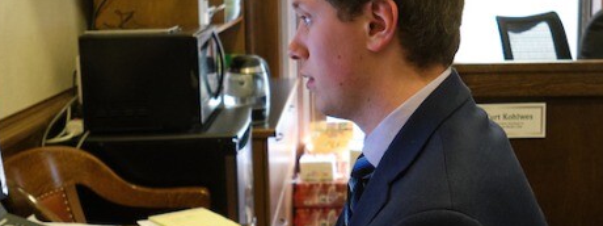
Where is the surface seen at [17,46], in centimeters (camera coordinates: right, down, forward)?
(-75, -18, 245)

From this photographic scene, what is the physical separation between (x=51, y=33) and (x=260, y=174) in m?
0.77

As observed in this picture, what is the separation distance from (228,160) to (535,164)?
853 millimetres

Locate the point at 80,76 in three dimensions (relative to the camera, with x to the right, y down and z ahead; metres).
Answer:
(-0.59, -0.10, 2.46)

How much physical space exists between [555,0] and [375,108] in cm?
403

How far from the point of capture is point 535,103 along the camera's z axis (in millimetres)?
2478

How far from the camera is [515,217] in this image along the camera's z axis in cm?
104

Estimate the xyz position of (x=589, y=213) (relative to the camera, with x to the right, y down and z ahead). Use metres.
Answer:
(0.81, 0.28, 2.53)

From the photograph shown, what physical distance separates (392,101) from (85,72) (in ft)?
4.67

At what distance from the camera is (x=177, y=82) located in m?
2.46

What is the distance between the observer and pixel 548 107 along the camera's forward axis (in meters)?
2.48

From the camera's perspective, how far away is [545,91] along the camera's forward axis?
2.47 metres

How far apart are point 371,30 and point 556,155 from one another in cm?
147

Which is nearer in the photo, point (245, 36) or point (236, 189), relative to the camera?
point (236, 189)

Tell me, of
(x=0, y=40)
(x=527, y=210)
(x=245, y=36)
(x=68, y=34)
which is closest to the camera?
(x=527, y=210)

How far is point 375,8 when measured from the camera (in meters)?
1.17

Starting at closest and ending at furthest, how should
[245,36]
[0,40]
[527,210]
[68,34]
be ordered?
[527,210] → [0,40] → [68,34] → [245,36]

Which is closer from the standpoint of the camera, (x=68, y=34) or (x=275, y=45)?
(x=68, y=34)

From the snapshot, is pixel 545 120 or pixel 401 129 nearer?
pixel 401 129

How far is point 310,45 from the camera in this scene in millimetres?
1242

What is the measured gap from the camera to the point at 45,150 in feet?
7.32

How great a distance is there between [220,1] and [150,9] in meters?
0.86

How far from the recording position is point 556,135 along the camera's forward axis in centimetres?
249
